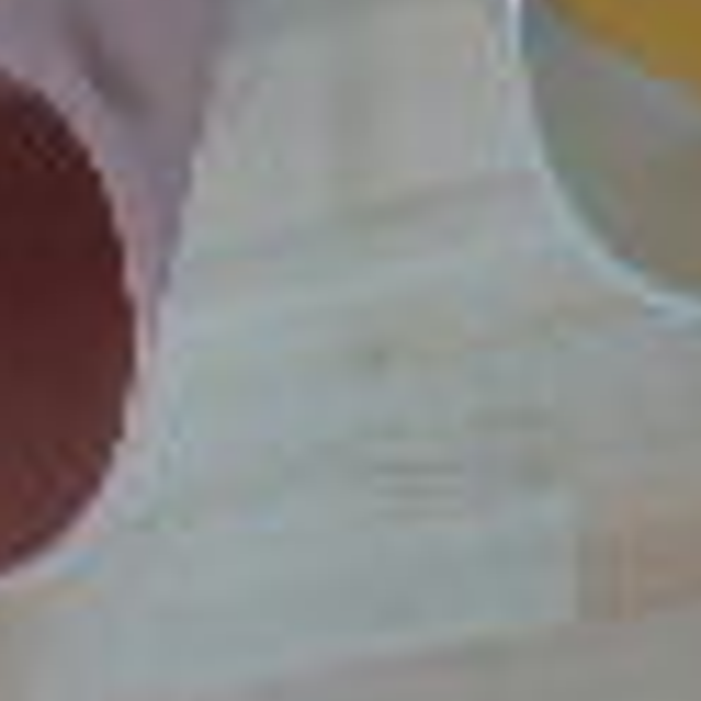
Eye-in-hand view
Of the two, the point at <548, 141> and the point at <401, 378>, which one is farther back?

the point at <401, 378>

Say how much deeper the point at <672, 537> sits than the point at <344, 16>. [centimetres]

around 5.8 cm

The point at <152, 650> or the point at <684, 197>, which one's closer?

the point at <684, 197>

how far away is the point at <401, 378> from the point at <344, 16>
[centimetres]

around 7.6 cm

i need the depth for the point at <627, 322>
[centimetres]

around 36.8 cm

